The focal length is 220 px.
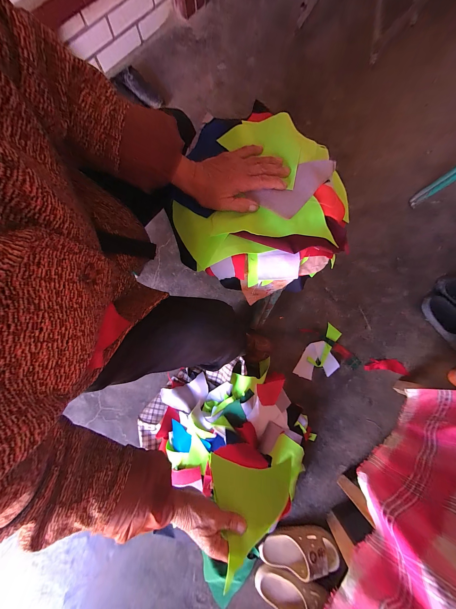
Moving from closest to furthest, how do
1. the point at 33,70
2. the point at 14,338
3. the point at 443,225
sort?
the point at 14,338, the point at 33,70, the point at 443,225

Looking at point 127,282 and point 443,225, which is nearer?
point 127,282

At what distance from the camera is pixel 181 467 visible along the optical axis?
582mm

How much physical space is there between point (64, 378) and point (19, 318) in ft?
0.265

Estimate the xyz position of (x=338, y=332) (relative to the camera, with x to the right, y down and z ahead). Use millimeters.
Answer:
(384, 96, 765)

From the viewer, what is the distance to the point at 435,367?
73.0 centimetres

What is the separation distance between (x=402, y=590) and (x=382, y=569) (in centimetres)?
3.9

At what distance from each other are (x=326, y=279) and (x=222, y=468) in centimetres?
65.6

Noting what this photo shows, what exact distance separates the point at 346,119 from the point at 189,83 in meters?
0.714

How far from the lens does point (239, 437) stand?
0.582m

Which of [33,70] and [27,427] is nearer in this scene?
[27,427]

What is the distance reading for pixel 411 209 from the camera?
0.843 metres

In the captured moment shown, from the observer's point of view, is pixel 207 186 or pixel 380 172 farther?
pixel 380 172

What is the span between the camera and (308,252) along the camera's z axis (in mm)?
343

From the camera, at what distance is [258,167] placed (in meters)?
0.348

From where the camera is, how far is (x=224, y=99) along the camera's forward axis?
3.064ft

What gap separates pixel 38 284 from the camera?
0.634 ft

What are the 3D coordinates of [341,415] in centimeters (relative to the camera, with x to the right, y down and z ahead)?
(37.1, 36.4, 71.9)

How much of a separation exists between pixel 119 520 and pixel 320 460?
2.025 ft

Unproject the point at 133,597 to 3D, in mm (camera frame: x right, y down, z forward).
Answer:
(-268, 823, 619)

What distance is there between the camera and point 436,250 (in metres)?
0.816

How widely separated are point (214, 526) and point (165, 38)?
5.598 ft

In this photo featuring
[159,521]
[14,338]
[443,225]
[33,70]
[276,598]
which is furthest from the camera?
[443,225]
